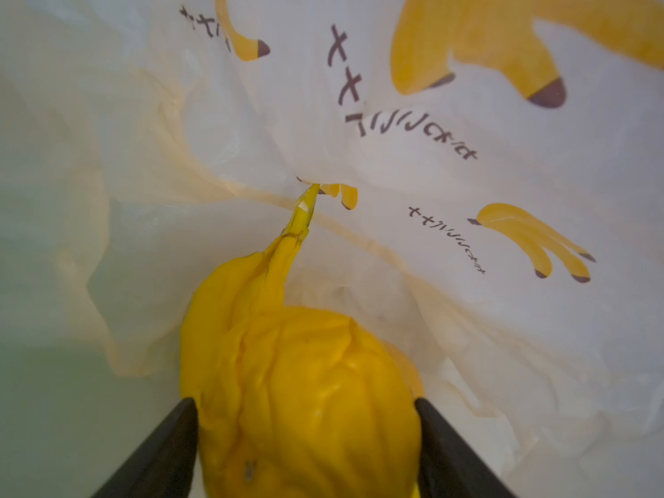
Could you estimate how far pixel x=108, y=399 is from the camera?
=> Estimated at 177 mm.
Tell me the distance from the viewpoint to pixel x=66, y=358.
=> I'd estimate 177 mm.
Find the depth of pixel x=341, y=455.
=> About 66 mm.
Depth comparison between pixel x=193, y=494 and pixel x=322, y=391: which is farther?
=> I'd go with pixel x=193, y=494.
Determine whether pixel x=427, y=480 is positioned farther from the camera than pixel x=481, y=489. (yes/no)
=> yes
I'm wondering how far pixel x=322, y=391 is from pixel x=66, y=358.
=> I'd say 198 mm.
How distant is pixel x=108, y=399 from pixel x=193, y=494?
=> Somewhere around 76 mm.
